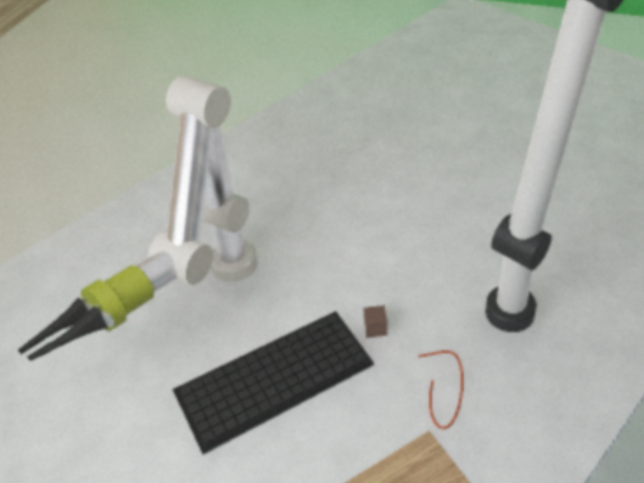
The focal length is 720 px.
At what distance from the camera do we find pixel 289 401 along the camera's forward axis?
115.1 centimetres

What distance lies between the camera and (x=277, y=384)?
3.845 feet

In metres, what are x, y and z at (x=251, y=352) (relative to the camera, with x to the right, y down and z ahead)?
(-0.116, 0.185, 1.224)

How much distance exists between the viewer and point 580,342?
119.7 cm

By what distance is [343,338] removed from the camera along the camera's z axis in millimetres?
1227

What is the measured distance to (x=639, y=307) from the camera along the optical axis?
1237 millimetres

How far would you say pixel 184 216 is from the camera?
1.11 metres

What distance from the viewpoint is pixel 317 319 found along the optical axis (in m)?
1.26

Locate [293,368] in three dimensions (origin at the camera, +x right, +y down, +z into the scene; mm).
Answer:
(-45, 207, 1191)

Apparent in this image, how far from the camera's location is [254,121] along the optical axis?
171.9cm

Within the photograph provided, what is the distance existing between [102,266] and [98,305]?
399 millimetres

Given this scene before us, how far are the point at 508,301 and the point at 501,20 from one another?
1110 millimetres
